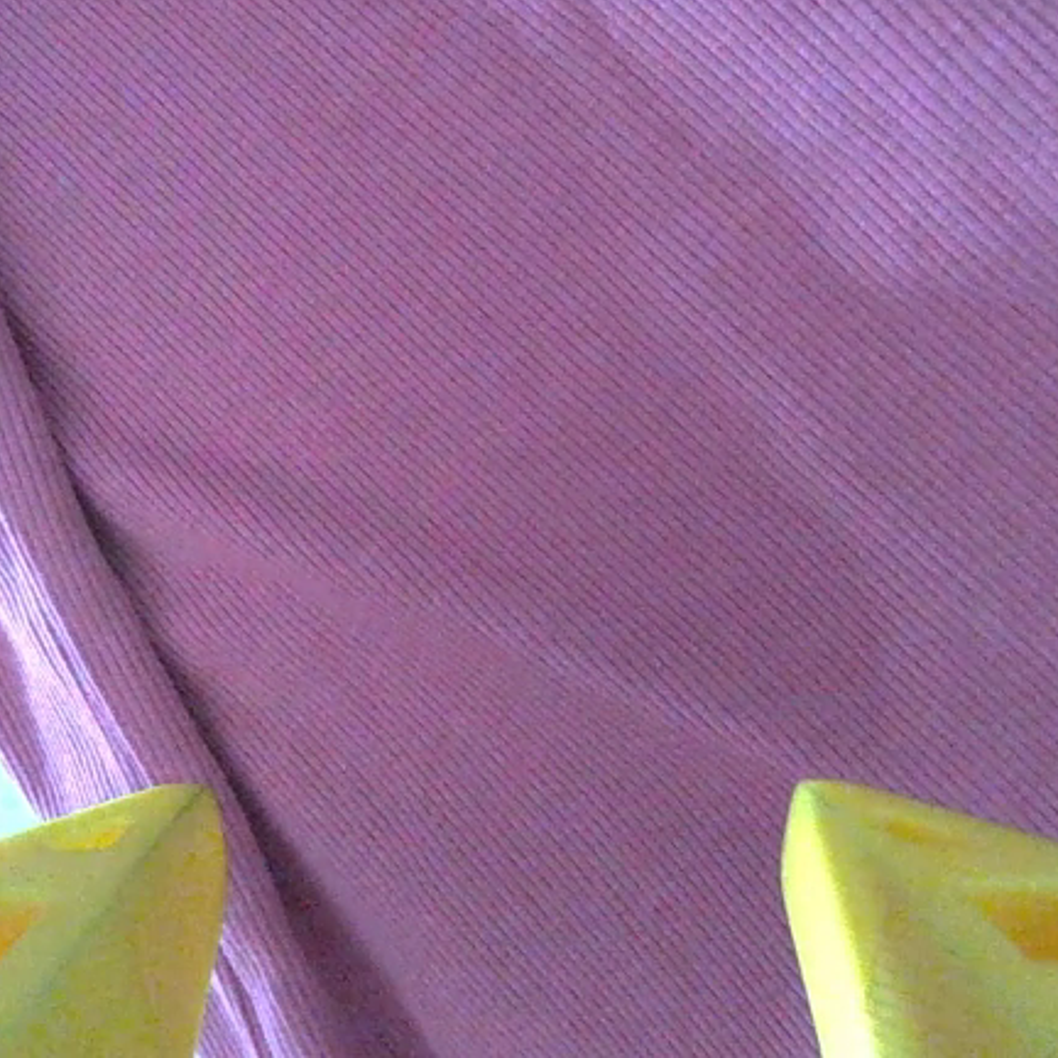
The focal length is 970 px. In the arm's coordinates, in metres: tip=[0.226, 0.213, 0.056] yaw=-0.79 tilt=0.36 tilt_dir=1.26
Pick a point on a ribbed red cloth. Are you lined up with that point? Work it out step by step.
Ribbed red cloth: pixel (493, 378)
Where the gripper would land: (554, 673)
Gap right in the image ≈ -0.008 m
Gap up in the image ≈ 0.042 m
Image right, in the arm's axes = (cos(yaw), sin(yaw)) = (cos(-0.79), sin(-0.79)) = (0.704, -0.710)
Image up, in the arm's axes = (-sin(yaw), cos(yaw)) = (0.710, 0.704)
Move = gap right × image right + gap up × image up = -0.008 × (0.704, -0.710) + 0.042 × (0.710, 0.704) = (0.024, 0.035) m
New position = tip + move = (0.226, 0.213) + (0.024, 0.035) = (0.250, 0.248) m
Distance to move = √(0.024² + 0.035²) = 0.042 m
Lined up (within 0.02 m)? 0.042 ≥ 0.02, so no
